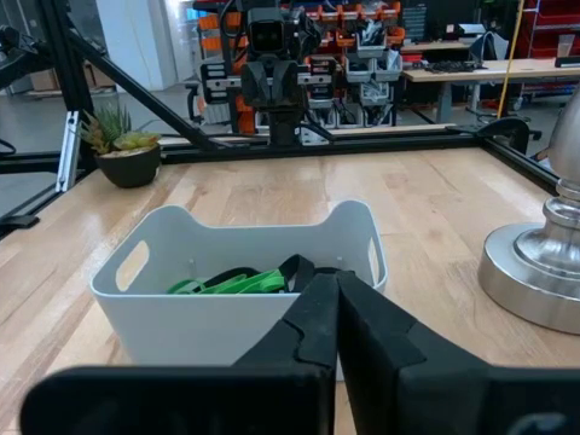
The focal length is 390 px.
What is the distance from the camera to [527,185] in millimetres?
543

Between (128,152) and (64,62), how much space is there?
211 mm

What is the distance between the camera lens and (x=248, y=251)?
0.367 metres

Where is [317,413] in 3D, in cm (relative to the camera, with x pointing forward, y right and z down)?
(3.7, 0.3, 1.9)

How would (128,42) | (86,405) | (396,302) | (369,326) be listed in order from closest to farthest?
(86,405), (369,326), (396,302), (128,42)

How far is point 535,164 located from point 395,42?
67.35 inches

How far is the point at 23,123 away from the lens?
151.65 inches

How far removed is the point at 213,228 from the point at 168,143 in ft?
1.540

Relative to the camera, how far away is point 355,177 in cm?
61.2

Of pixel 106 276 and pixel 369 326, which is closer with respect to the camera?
pixel 369 326

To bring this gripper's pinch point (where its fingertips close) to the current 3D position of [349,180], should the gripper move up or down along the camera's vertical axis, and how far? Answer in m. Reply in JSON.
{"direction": "up", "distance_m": 0.076}

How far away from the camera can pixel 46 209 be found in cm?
57.1

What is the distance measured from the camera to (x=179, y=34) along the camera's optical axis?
16.563 ft

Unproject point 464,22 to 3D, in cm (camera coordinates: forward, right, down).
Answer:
(353.0, 159.7, -178.2)

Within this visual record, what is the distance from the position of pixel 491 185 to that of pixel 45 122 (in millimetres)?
4324

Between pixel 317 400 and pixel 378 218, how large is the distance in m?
0.463

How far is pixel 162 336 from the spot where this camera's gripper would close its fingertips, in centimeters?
18.2

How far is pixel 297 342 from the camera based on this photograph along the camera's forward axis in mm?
65

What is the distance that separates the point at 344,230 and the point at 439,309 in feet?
0.343

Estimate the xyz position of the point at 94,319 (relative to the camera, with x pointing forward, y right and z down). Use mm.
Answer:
(343, -171, 90)

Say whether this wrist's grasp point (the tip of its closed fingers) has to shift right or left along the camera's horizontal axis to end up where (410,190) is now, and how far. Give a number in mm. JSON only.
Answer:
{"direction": "right", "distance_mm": 160}

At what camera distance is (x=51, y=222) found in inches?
20.76

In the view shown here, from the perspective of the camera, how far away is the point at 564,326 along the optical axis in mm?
292

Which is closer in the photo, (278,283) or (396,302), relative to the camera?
(278,283)

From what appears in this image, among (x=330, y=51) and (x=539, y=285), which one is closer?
(x=539, y=285)

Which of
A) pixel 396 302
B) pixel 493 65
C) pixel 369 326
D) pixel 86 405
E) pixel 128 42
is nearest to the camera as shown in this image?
pixel 86 405

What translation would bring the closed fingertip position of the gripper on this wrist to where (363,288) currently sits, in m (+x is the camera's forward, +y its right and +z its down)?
(-0.019, 0.005, -0.003)
